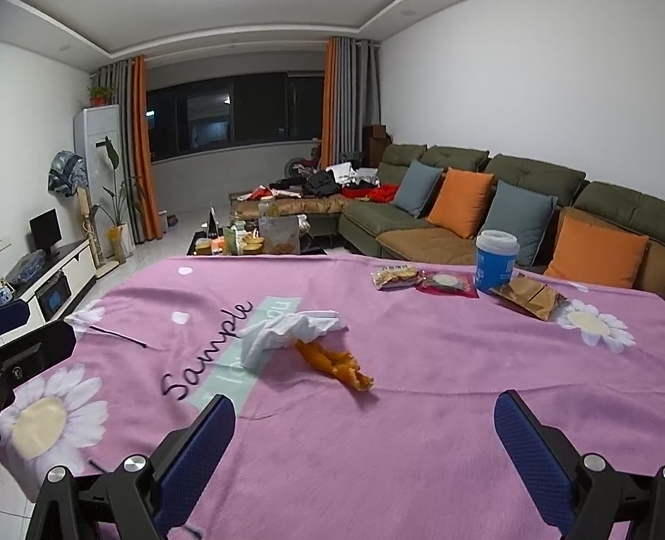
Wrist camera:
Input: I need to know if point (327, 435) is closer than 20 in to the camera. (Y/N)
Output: Y
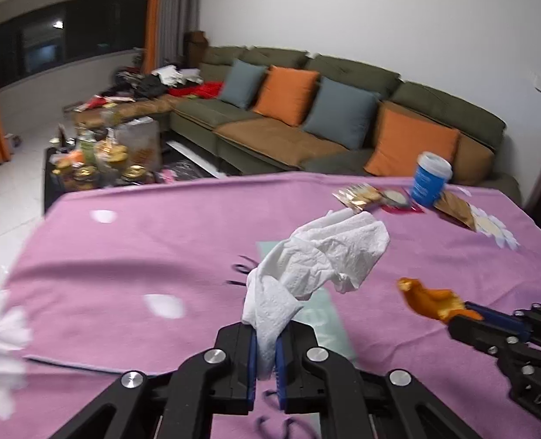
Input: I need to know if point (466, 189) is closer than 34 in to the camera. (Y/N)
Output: Y
